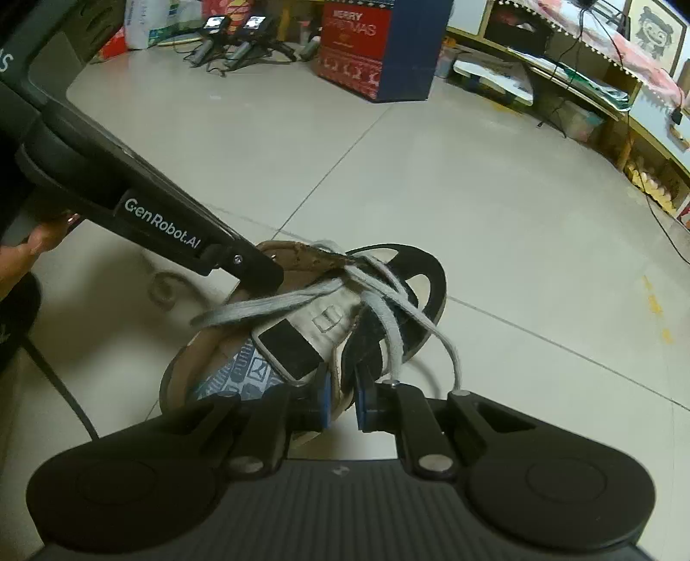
<question>How far does the spot at pixel 526,304 lie from the point of view of this shot? No need to be exact.</question>
<answer>About 307 millimeters</answer>
<question>what's the gap in depth from the spot at pixel 299,209 to the spot at pixel 296,23
No need to be exact.</question>
<answer>About 516 millimeters</answer>
<question>Range to the spot at pixel 449,112? No need to be exact.</question>
<answer>About 626 millimeters</answer>
<question>Depth of the spot at pixel 90,341 from the viewer? No need to be exact.</question>
<answer>About 216 millimeters</answer>
<question>From the camera's point of view, is the spot at pixel 210,196 more than 510 millimeters away? (Y/N)</question>
<answer>N</answer>
<question>Work out how far the spot at pixel 334,107 is from the camera's viewpoint. No need to be exact.</question>
<answer>About 537 millimeters</answer>
<question>Tell me how far it is between the spot at pixel 90,341 and the spot at pixel 334,107. No need to be exact.</question>
<answer>About 544 millimeters</answer>
